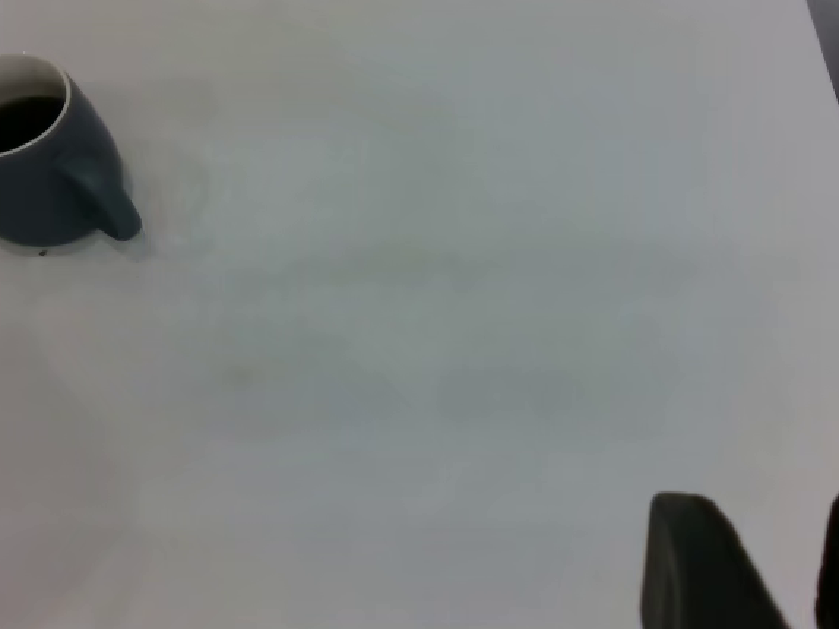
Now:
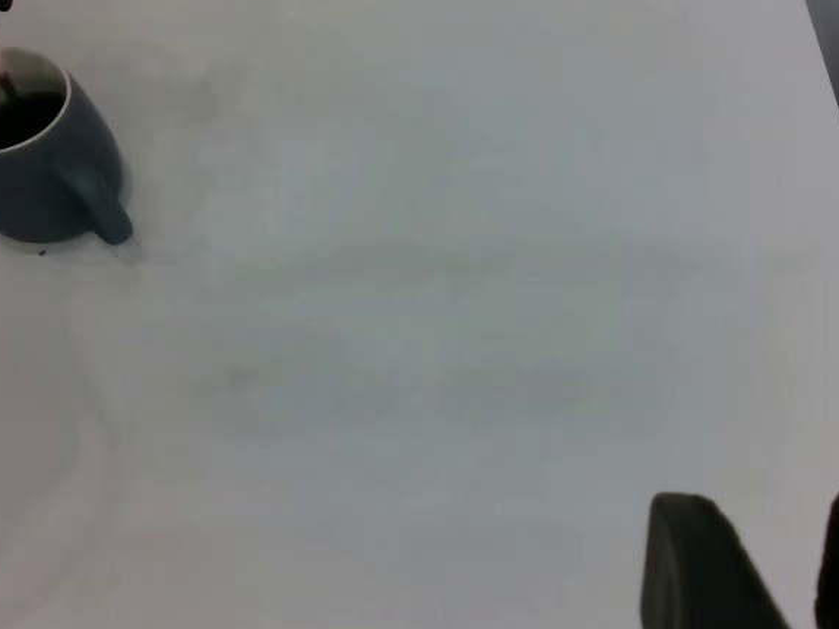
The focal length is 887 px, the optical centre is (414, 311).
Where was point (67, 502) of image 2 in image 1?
[68, 503]
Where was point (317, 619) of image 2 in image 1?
[317, 619]
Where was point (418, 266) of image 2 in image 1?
[418, 267]
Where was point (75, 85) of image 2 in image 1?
[74, 88]
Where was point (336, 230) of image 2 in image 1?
[336, 231]
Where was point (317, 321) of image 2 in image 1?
[317, 322]
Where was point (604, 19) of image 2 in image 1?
[603, 20]
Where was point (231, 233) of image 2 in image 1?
[231, 234]
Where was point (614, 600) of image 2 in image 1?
[613, 600]
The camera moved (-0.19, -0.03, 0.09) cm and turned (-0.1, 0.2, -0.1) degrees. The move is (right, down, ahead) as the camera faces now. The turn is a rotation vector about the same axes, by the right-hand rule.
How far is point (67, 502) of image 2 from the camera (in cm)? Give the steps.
Match in image 1: (68, 503)
Lens distortion: small
Without the rotation = (68, 503) rotated by (0.1, -0.2, 0.1) degrees = (64, 501)
Shift in x = 64 - 67 = -3 px, too small to triangulate
Estimated depth: about 47.6 cm
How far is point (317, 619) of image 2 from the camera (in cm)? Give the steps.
Match in image 1: (317, 619)
Lens distortion: small
Without the rotation = (317, 619) rotated by (0.1, -0.2, 0.1) degrees = (313, 617)
Shift in x = 313 - 317 = -4 px, too small to triangulate
Estimated depth: about 44.9 cm
